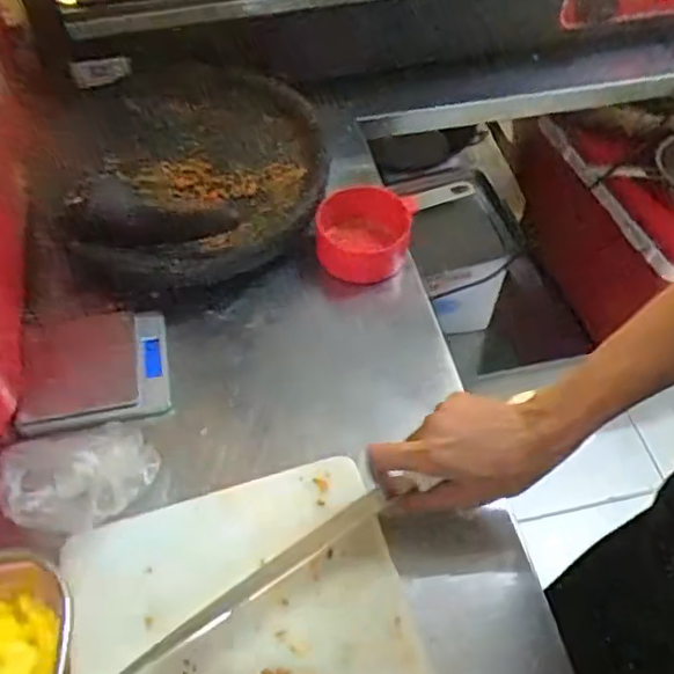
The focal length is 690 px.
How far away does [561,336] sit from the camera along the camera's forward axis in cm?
155.9

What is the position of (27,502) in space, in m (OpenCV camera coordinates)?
(-0.233, 0.124, 0.518)

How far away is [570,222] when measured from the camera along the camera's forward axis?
1.452m

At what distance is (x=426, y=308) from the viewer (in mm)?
657

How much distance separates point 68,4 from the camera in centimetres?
71.9

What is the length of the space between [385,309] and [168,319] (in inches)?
8.07

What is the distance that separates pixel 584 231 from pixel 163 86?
3.334 feet

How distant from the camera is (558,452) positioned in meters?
0.459

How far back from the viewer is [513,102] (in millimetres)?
855

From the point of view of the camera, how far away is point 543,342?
1559 mm

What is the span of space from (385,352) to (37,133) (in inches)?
15.51

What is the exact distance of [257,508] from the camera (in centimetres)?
53.5

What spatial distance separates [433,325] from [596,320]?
3.375 ft

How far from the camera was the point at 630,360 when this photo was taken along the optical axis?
17.01 inches

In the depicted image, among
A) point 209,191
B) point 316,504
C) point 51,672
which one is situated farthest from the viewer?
point 209,191

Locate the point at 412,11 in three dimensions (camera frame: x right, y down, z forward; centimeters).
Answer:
(8.7, -37.6, 79.2)

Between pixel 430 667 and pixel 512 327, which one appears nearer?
pixel 430 667

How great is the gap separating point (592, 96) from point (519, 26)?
13.1 cm

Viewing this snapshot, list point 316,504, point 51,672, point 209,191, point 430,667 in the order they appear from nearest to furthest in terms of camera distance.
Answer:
point 51,672 < point 430,667 < point 316,504 < point 209,191

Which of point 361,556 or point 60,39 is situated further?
point 60,39

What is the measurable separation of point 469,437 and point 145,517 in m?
0.253

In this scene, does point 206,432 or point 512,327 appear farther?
point 512,327

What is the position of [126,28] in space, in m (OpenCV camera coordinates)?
(-0.224, -0.329, 0.733)
